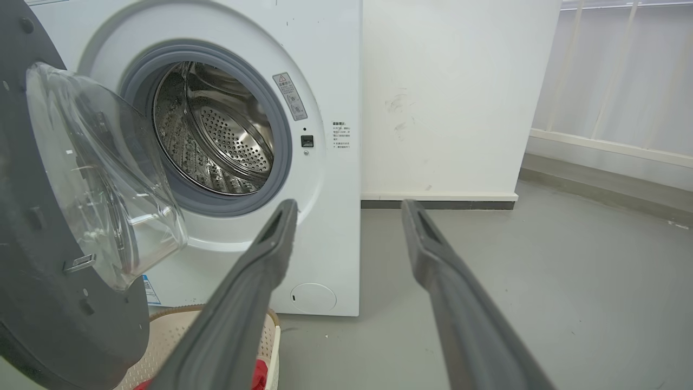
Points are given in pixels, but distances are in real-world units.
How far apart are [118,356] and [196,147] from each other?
69.7cm

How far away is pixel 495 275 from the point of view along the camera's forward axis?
0.829 meters

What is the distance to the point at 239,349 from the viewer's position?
64 millimetres

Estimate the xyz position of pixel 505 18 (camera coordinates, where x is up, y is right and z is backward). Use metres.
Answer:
(0.572, 0.534, -0.858)

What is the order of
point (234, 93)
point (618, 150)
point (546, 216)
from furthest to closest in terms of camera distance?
point (618, 150)
point (546, 216)
point (234, 93)

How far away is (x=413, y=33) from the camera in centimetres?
89.7

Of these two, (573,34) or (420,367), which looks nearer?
(420,367)

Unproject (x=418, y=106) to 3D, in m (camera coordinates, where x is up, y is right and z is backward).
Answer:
(0.321, 0.280, -1.003)

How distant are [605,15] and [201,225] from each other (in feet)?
6.030

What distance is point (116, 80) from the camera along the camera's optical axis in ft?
1.569

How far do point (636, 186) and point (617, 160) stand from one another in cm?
17.9

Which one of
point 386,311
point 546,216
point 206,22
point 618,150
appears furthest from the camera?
point 618,150

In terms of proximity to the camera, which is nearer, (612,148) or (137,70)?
(137,70)

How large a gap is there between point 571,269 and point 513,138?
502 millimetres

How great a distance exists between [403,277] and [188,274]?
601 millimetres

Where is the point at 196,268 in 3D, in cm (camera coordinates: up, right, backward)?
(-18.3, -35.1, -64.2)

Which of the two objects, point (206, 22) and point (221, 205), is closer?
point (206, 22)

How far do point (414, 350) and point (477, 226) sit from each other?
2.020ft

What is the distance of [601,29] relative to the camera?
3.859ft

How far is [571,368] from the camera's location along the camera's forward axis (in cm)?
57.0

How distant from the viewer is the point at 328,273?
2.032 ft

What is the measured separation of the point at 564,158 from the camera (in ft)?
4.876

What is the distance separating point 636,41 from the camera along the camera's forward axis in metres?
1.106
